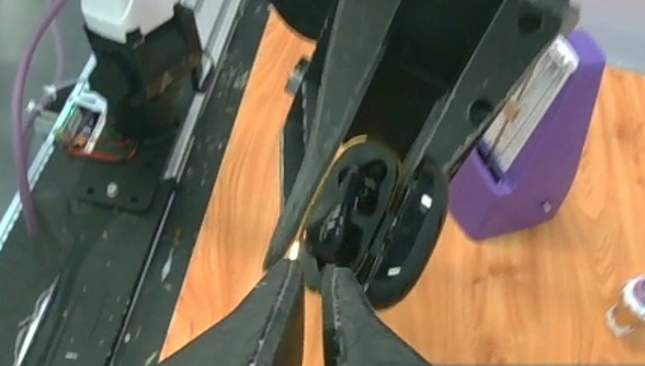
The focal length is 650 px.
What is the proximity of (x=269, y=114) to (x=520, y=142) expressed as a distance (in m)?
0.262

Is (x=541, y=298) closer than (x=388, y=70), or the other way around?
(x=388, y=70)

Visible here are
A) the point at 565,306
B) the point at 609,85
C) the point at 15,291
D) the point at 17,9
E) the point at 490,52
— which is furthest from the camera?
the point at 609,85

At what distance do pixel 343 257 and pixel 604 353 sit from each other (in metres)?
0.456

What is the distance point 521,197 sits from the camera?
0.589 m

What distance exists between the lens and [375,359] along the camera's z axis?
8.8 cm

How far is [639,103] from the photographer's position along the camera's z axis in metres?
0.767

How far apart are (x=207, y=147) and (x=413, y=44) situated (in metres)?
0.438

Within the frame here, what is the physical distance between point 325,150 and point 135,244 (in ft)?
1.307

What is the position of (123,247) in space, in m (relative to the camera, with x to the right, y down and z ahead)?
(-0.174, 0.056, 0.569)

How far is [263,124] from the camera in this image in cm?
67.5

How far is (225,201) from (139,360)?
0.545 feet

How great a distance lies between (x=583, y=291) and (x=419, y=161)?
451mm

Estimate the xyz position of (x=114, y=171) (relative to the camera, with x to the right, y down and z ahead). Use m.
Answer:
(-0.193, -0.010, 0.608)

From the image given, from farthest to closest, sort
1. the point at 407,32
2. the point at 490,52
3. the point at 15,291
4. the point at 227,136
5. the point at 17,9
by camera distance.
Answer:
the point at 17,9
the point at 227,136
the point at 15,291
the point at 407,32
the point at 490,52

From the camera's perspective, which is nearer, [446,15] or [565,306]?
[446,15]

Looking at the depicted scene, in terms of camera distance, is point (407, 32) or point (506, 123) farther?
point (506, 123)

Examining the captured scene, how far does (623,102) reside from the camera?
765 millimetres

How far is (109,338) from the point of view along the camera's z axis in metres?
0.520

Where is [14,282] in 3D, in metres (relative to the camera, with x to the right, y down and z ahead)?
(-0.253, 0.081, 0.535)

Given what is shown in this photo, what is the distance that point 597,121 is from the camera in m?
0.738

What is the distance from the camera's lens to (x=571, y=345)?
565mm

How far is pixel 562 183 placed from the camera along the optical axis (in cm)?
59.9
